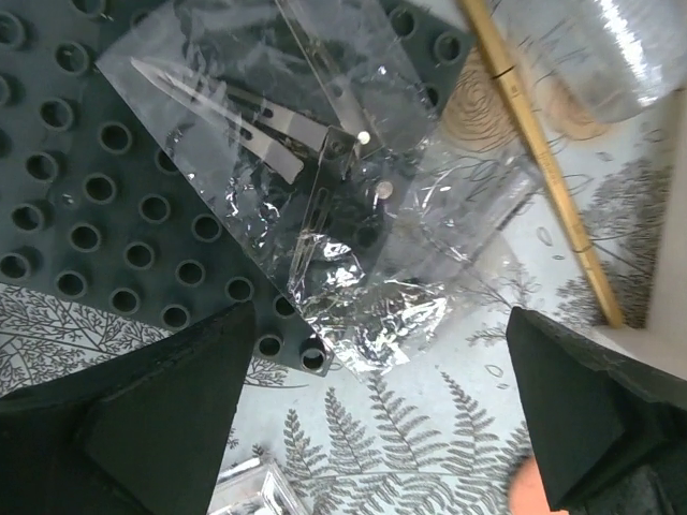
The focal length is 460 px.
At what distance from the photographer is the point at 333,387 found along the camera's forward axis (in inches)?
7.21

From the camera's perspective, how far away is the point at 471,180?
16.4 cm

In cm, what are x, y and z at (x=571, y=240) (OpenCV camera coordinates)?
(8.9, -0.6, 17.2)

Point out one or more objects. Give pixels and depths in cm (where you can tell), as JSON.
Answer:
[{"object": "clear bottle", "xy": [604, 48]}, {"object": "grey studded baseplate", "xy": [46, 182], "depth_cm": 13.9}, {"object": "thin wooden brush handle", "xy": [545, 161], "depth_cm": 16.0}, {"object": "clear plastic packet", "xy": [325, 182]}]

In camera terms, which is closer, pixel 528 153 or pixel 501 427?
pixel 528 153

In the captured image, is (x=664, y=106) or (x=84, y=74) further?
(x=664, y=106)

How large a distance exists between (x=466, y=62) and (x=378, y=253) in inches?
2.81

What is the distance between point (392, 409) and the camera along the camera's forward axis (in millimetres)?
188

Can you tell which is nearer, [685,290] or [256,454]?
[685,290]

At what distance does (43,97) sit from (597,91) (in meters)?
0.160

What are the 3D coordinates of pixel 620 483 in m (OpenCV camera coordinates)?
(0.049, 0.040, 0.077)

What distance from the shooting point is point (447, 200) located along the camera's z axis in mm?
165

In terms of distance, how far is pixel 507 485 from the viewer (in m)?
0.206

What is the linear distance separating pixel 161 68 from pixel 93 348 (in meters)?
0.101

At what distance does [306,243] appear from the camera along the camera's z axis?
146 millimetres

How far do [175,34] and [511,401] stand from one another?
0.595 ft

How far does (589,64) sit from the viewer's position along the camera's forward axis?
12.9cm

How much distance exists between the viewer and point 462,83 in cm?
15.5
